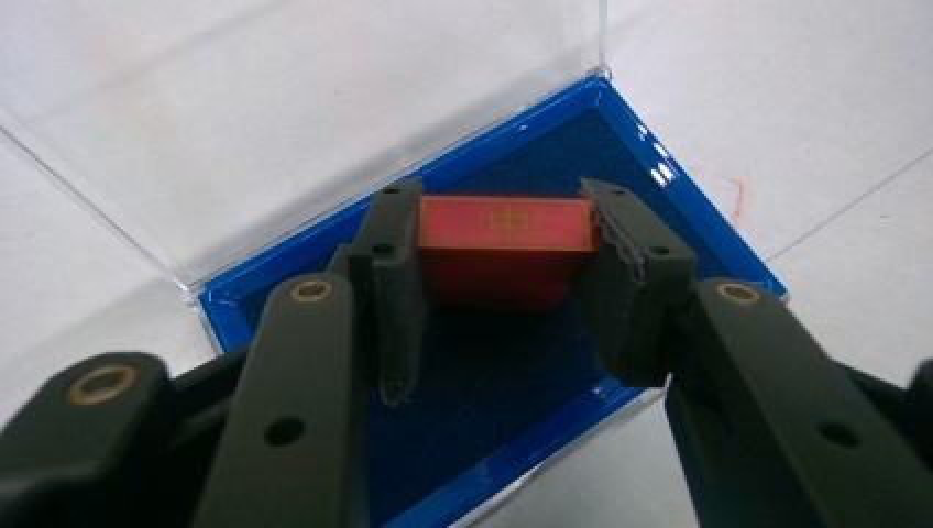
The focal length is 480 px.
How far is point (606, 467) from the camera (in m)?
0.126
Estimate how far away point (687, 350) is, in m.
0.076
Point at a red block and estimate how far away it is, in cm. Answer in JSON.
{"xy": [507, 247], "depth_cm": 8.2}
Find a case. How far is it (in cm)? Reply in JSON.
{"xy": [221, 122], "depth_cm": 16.0}
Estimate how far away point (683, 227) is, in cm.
13.2
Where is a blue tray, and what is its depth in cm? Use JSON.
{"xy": [516, 390], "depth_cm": 11.9}
